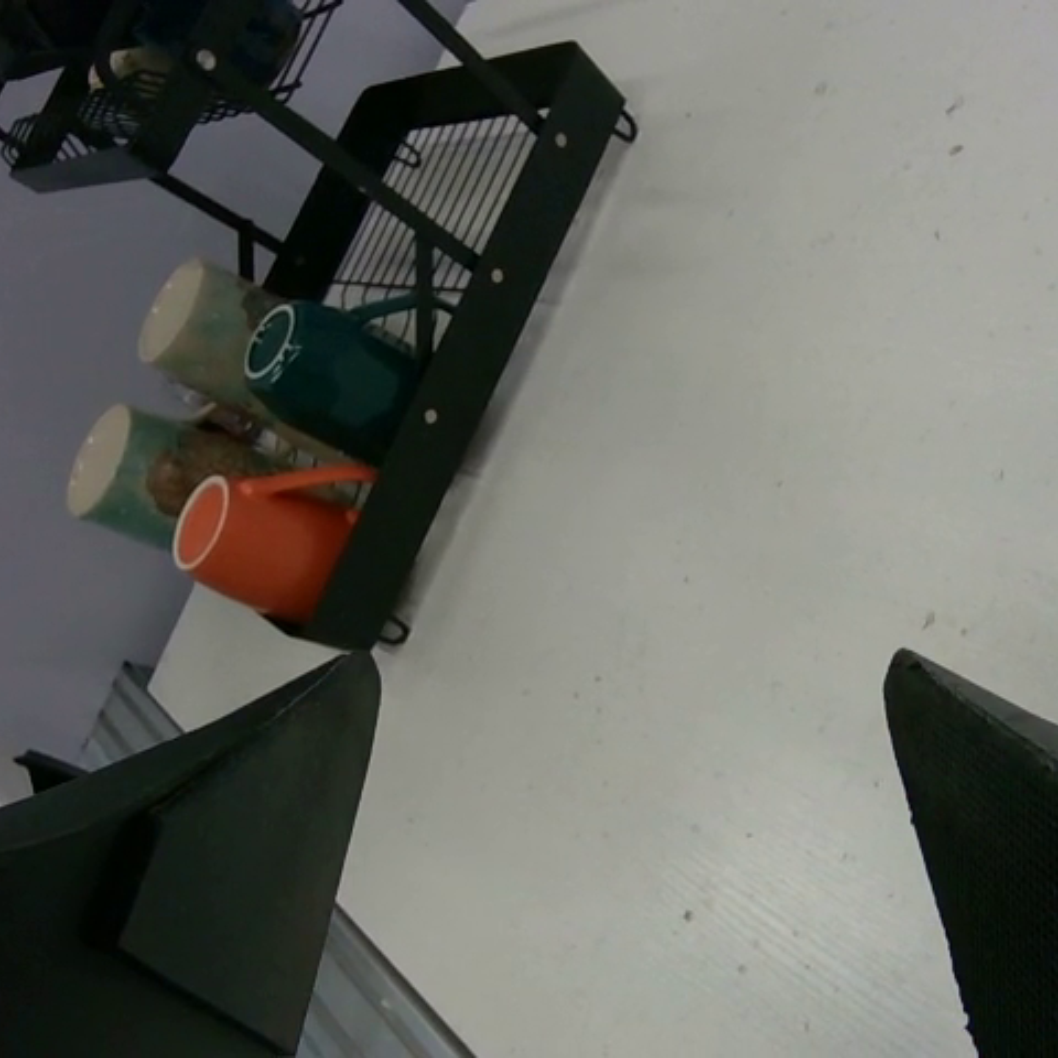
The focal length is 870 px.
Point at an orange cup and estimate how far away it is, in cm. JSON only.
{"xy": [256, 541], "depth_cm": 48.3}
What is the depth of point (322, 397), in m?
0.487
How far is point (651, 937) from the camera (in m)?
0.372
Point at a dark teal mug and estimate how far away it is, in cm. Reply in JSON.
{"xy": [340, 380], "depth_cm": 48.8}
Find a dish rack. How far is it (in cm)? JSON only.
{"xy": [457, 170], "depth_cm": 68.9}
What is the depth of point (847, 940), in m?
0.322
